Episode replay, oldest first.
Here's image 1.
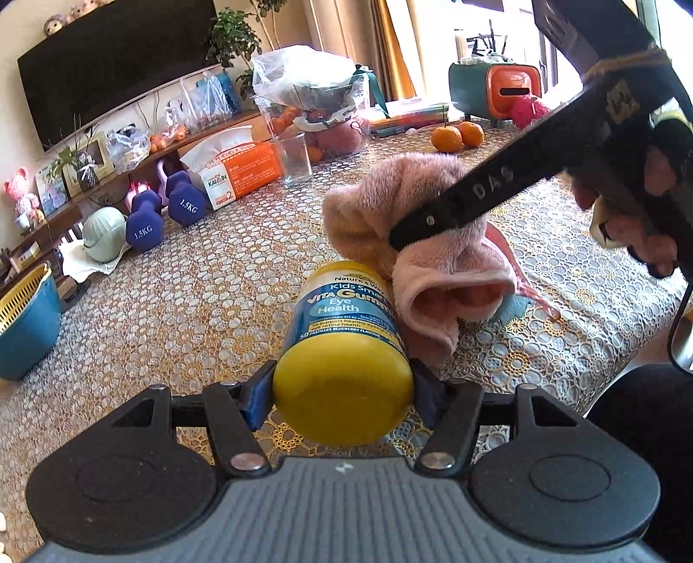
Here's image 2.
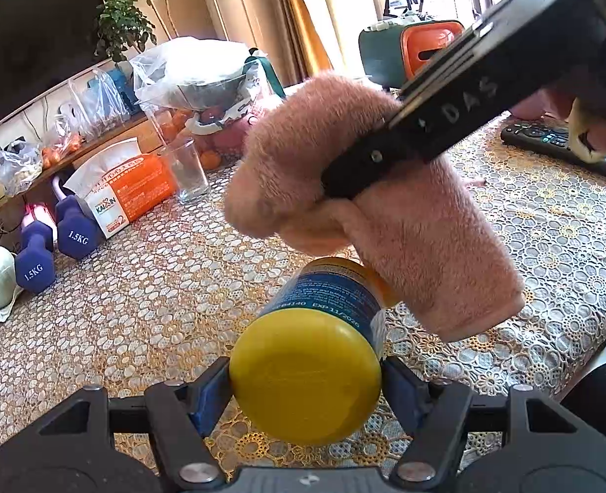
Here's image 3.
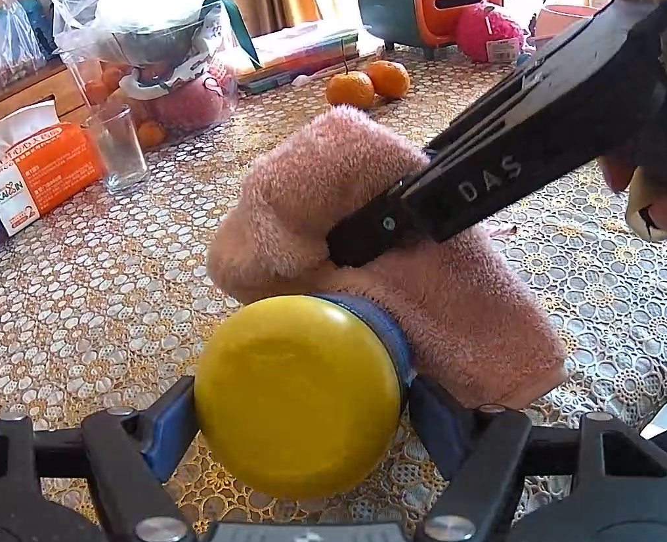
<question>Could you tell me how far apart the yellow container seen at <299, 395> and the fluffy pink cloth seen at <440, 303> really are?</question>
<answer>3.3 in</answer>
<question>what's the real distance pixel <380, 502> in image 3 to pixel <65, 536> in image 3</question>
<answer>6.5 in</answer>
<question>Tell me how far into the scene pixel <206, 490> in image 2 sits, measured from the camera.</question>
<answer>2.1 in</answer>
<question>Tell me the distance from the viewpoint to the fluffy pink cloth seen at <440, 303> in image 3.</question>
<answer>7.2 in</answer>
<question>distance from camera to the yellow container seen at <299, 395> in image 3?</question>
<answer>4.7 in</answer>
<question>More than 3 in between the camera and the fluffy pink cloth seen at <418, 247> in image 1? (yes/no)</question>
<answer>yes</answer>
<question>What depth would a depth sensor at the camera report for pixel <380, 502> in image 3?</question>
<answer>7.7 in</answer>
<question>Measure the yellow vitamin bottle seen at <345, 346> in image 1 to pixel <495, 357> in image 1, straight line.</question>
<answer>5.3 in</answer>
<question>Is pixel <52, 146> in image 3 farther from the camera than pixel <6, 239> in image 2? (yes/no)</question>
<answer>no</answer>
